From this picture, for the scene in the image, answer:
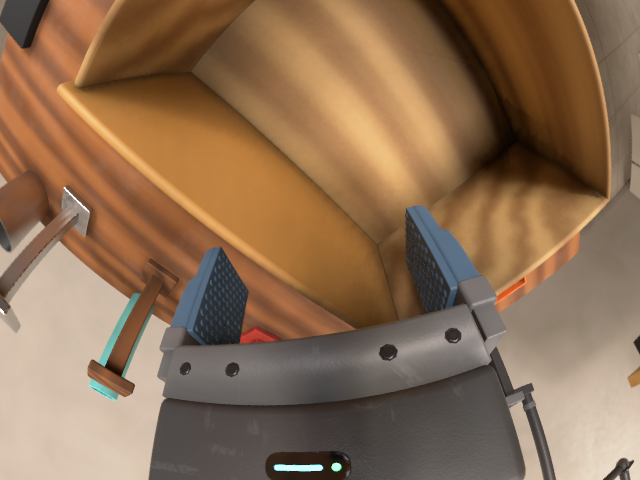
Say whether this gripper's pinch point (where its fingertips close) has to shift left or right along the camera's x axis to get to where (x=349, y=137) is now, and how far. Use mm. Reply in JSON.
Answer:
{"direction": "right", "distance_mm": 19}

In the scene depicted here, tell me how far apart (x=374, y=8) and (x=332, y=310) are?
0.494ft

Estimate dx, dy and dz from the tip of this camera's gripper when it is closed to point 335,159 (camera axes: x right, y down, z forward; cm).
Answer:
(1.1, -5.6, 1.4)

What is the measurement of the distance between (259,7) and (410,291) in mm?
180

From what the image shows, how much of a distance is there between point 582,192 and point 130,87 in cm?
21.1

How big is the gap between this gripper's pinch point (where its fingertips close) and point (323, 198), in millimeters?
40

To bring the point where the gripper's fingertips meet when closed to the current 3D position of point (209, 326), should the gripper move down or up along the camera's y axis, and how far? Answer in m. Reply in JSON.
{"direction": "down", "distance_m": 0.029}

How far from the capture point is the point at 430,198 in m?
0.160

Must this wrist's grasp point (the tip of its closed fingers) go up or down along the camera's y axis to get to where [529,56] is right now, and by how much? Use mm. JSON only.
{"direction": "up", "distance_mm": 91}

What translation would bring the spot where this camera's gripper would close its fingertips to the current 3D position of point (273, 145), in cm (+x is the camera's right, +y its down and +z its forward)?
(-2.6, -6.4, 0.9)

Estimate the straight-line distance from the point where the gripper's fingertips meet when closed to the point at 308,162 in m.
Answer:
0.057

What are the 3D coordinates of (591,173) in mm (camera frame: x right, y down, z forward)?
(136, -33, 68)

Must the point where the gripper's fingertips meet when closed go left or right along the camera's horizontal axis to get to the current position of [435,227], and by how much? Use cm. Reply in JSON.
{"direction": "right", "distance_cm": 5.0}

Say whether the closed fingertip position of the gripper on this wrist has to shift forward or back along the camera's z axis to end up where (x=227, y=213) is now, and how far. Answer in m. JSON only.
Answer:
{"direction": "back", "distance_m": 0.059}

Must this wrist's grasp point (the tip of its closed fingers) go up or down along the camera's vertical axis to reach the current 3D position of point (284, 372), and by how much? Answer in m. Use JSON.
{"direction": "down", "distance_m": 0.027}

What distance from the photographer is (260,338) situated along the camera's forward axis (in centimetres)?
27.5

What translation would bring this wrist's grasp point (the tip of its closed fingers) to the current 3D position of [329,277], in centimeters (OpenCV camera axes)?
(0.5, 0.7, -3.2)

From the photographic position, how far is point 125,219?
0.181 metres

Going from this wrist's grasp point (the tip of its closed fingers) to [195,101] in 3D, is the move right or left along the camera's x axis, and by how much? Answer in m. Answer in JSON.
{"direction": "left", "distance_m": 0.058}

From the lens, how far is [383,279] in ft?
0.500
